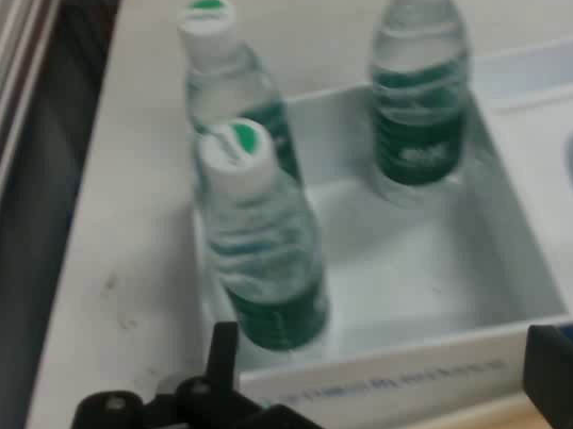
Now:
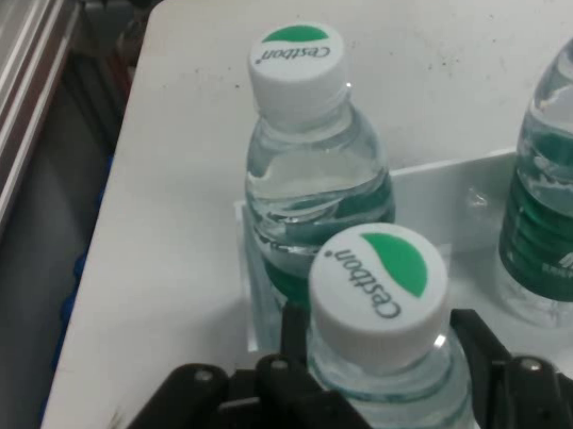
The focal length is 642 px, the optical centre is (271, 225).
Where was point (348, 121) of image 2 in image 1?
[245, 60]
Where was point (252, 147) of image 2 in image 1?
[187, 83]
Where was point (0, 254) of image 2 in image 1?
[12, 181]
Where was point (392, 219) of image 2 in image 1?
[288, 128]
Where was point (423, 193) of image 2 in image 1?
[322, 113]
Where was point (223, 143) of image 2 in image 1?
hidden
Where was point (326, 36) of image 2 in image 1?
[226, 7]
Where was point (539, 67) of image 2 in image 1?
hidden
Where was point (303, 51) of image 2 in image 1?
[211, 16]
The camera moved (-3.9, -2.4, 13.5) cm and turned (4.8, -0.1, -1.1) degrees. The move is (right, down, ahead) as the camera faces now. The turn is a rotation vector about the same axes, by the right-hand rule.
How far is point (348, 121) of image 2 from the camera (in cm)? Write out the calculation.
Same point in image 1: (245, 60)
Lens distortion: small
Corrected for the turn = (245, 60) rotated by (-4.8, 0.1, 1.1) degrees = (249, 116)
Shift in x = 249 - 348 = -99 px
Pixels from centre = 249 - 271 = -22 px
Depth = (focal length * move right - pixels from centre * move ahead) / shift = (642 * (-3.9) - (-22) * 13.5) / (-99) = (-2503.8 - (-297)) / (-99) = -2206.8 / (-99) = 22.3 cm
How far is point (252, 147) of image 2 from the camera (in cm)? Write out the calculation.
Same point in image 1: (187, 83)
Lens distortion: small
Corrected for the turn = (187, 83) rotated by (-4.8, 0.1, 1.1) degrees = (192, 137)
Shift in x = 192 - 252 = -60 px
Pixels from centre = 192 - 271 = -79 px
Depth = (focal length * move right - pixels from centre * move ahead) / shift = (642 * (-3.9) - (-79) * 13.5) / (-60) = (-2503.8 - (-1066.5)) / (-60) = -1437.3 / (-60) = 24.0 cm
